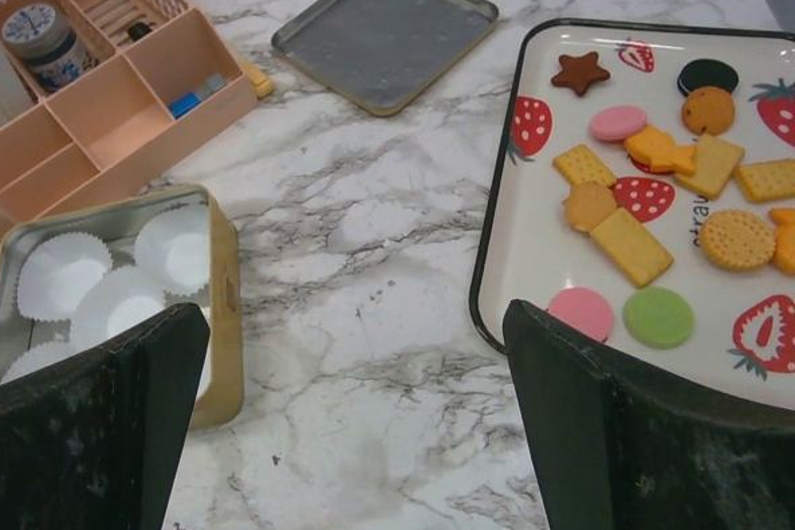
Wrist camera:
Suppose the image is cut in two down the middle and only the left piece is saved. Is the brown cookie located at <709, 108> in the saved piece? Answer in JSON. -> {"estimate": "no"}
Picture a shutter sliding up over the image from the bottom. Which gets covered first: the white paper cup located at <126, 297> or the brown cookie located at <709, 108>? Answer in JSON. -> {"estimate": "the white paper cup"}
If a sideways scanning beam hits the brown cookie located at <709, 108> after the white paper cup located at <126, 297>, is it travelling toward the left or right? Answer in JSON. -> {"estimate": "right"}
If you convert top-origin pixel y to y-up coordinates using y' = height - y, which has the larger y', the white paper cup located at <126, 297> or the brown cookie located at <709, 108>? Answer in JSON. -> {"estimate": "the brown cookie"}
